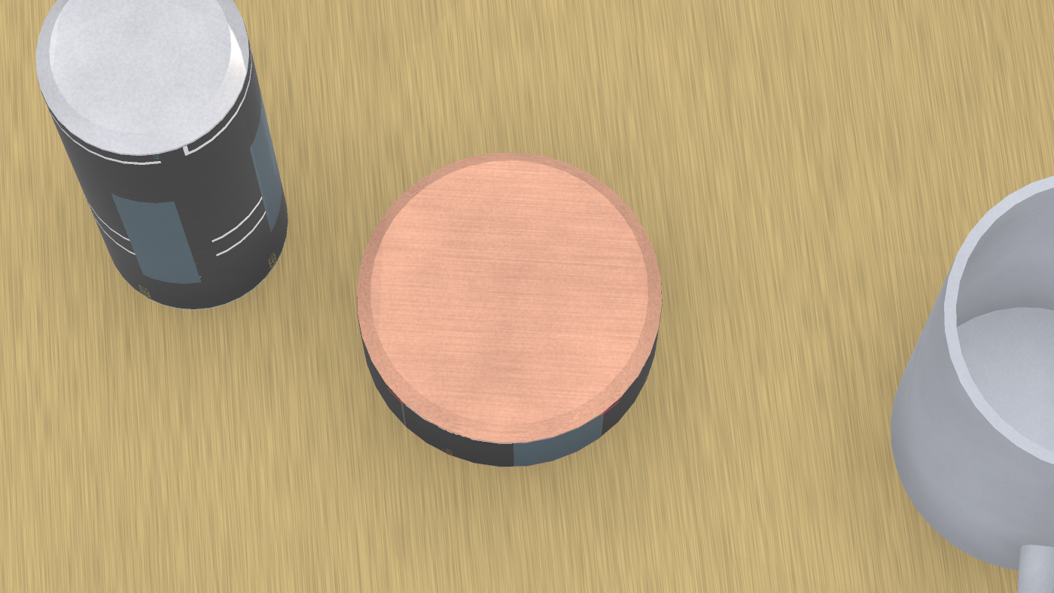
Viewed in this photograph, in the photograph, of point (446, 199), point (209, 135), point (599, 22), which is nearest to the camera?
point (209, 135)

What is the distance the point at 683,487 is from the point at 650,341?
0.047 metres

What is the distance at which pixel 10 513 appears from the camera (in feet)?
2.662

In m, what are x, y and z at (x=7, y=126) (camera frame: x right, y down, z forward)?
(-0.153, -0.050, 0.847)

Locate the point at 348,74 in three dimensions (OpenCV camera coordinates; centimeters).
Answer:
(-5.3, -6.6, 85.3)

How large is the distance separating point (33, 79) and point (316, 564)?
0.171 meters

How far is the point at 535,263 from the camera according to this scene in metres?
0.798

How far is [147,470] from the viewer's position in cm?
81.5

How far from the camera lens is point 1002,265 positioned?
78.1cm

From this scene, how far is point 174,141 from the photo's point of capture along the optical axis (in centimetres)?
70.6

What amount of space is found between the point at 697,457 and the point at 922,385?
0.085 meters

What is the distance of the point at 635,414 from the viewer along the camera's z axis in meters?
0.821

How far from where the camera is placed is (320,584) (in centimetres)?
80.5

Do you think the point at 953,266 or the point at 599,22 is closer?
the point at 953,266

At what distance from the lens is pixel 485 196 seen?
0.804 m

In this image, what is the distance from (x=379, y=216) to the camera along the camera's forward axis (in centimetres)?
83.9

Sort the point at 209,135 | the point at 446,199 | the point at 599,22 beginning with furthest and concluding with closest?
the point at 599,22 → the point at 446,199 → the point at 209,135

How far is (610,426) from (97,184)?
0.166 meters

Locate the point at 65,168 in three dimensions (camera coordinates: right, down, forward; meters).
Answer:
(-0.136, -0.037, 0.843)

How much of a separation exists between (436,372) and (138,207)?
0.098 meters

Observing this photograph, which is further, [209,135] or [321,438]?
[321,438]

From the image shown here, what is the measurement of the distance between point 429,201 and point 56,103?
0.132 meters
